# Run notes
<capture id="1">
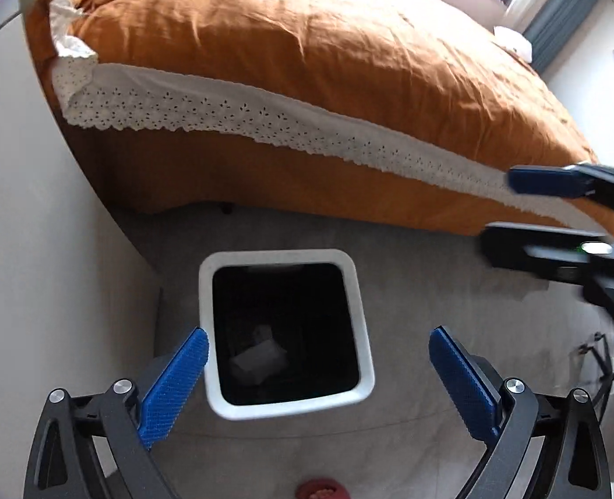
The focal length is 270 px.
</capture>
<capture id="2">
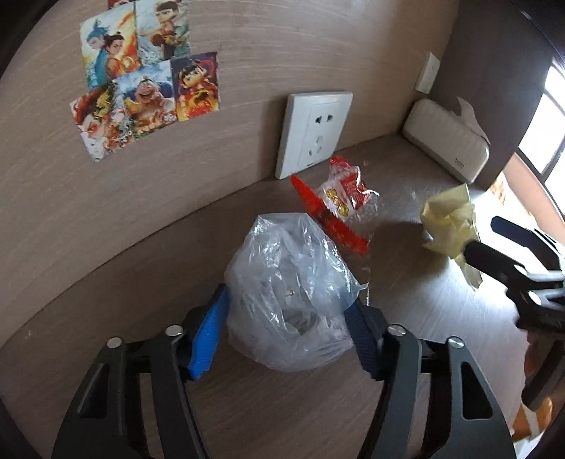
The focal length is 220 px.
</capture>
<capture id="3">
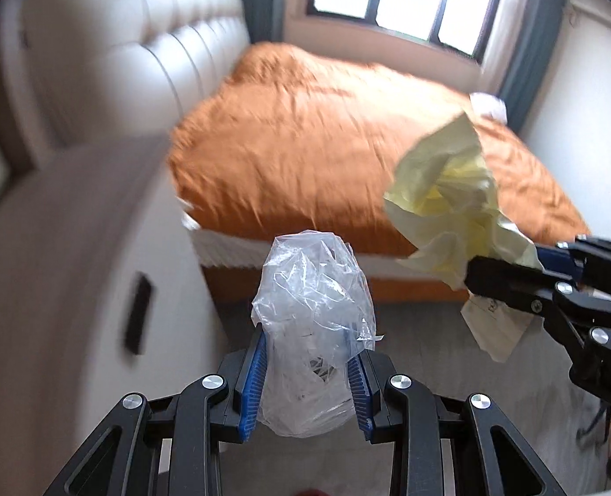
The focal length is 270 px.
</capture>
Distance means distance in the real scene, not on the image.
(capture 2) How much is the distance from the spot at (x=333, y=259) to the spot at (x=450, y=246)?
~131 mm
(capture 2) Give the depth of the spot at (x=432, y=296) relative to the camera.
~151 mm
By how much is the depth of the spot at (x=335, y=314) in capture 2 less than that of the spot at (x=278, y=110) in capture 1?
197 mm
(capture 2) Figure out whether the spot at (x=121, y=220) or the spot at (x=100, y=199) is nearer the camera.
the spot at (x=100, y=199)
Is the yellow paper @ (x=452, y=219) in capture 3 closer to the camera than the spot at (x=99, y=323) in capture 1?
yes
